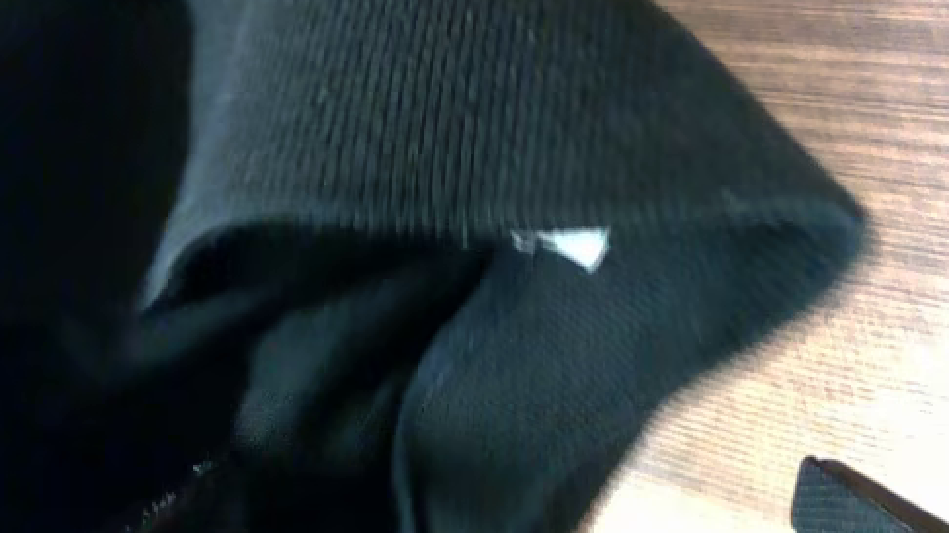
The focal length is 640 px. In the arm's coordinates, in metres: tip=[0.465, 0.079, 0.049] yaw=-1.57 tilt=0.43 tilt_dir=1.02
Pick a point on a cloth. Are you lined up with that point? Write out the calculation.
Cloth: pixel (440, 71)
Spot straight below the gripper: (629, 356)
Offset right in the picture ≈ -0.016 m
Offset up in the picture ≈ 0.061 m
Picture right, in the arm's axes = (cos(yaw), sin(yaw)) = (cos(-1.57), sin(-1.57)) = (0.001, -1.000)
Picture up, in the arm's axes = (-sin(yaw), cos(yaw)) = (1.000, 0.001)
Move = offset right * picture right + offset up * picture up = -0.016 * (0.001, -1.000) + 0.061 * (1.000, 0.001) = (0.061, 0.016) m
Goal = tip + move = (0.465, 0.079) + (0.061, 0.016) = (0.526, 0.095) m
Distance to move = sqrt(0.061^2 + 0.016^2) = 0.063 m
Lined up (within 0.02 m)? 0.063 >= 0.02, so no
